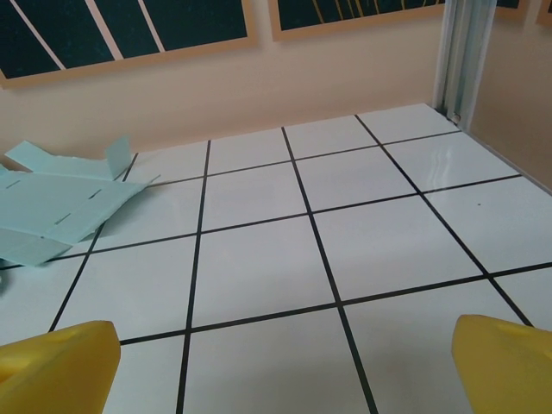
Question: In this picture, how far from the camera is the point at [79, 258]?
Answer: 11.7 inches

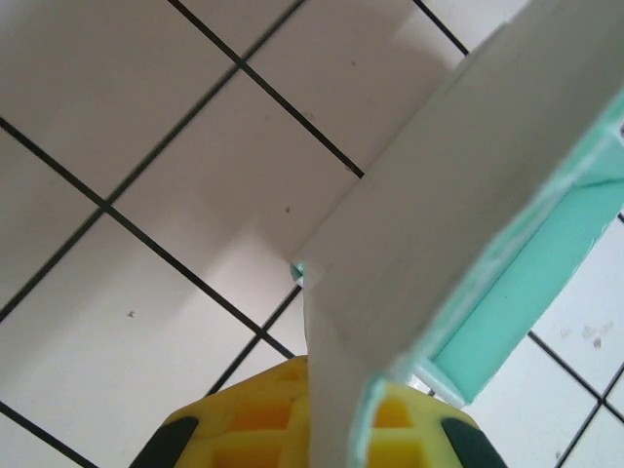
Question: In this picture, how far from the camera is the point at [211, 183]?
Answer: 7.7 inches

